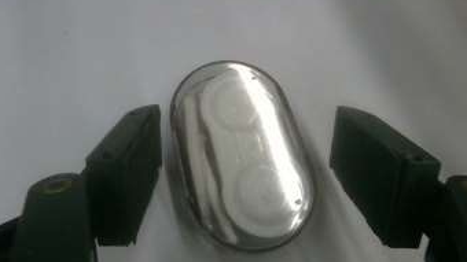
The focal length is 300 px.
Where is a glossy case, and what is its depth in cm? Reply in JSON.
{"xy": [241, 157], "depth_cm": 9.4}
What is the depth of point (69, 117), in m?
0.115
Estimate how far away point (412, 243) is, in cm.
6.7
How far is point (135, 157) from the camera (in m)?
0.070
